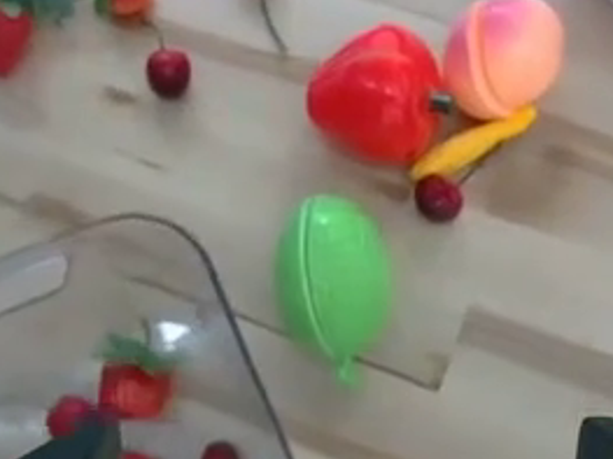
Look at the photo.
[request] A guess about which side of the peach the green fruit seen at 332,250 is on turned out incorrect. Which side was guessed, left or right?
(A) right
(B) left
[reply] A
[request] After a horizontal flip of the image, would the green fruit seen at 332,250 sit on the right side of the peach?
(A) no
(B) yes
[reply] B
[request] If the picture loses rows of pixels from its top, does the green fruit seen at 332,250 outlast the peach?
(A) yes
(B) no
[reply] A
